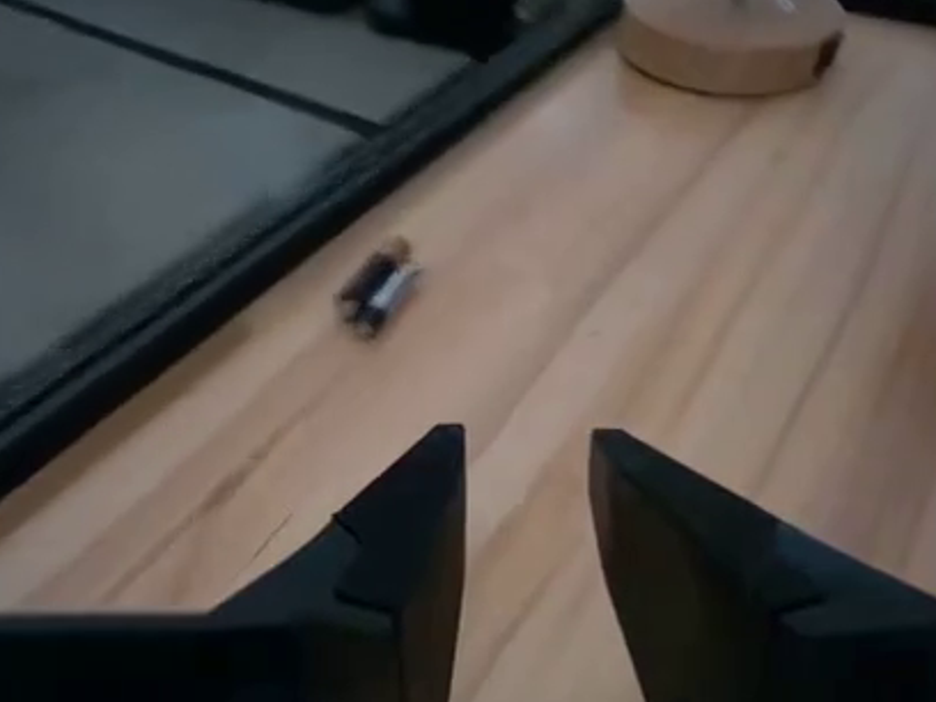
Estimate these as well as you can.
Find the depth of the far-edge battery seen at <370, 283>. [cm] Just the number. 33.2
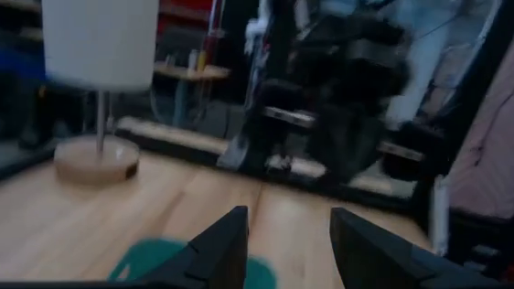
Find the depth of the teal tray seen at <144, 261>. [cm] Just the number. 31.8
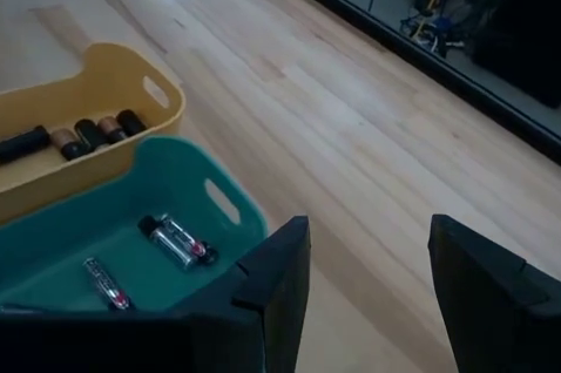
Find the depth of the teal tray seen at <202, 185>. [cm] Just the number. 22.1
